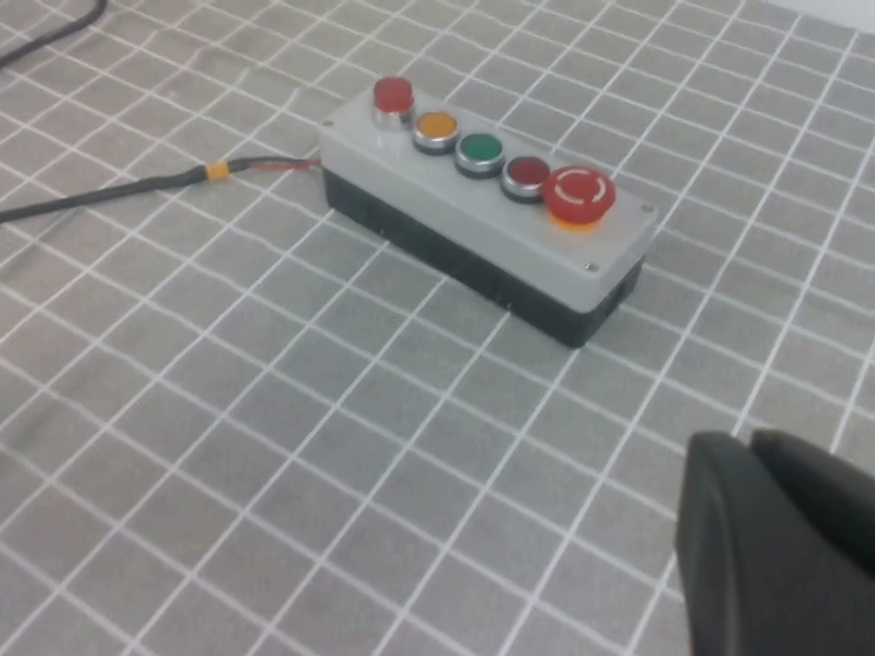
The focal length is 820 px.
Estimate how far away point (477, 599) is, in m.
0.393
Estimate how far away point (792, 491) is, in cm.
9.3
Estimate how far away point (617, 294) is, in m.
0.485
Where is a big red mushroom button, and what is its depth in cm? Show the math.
Position in the image: (579, 192)
Edges: (553, 172), (601, 219)
Apparent size = sqrt((601 - 553)^2 + (219 - 172)^2) = 67 px
Actual size: about 3.8 cm
Distance from the camera = focal length * actual size / apparent size = 820 * 3.8 / 67 = 46.5 cm
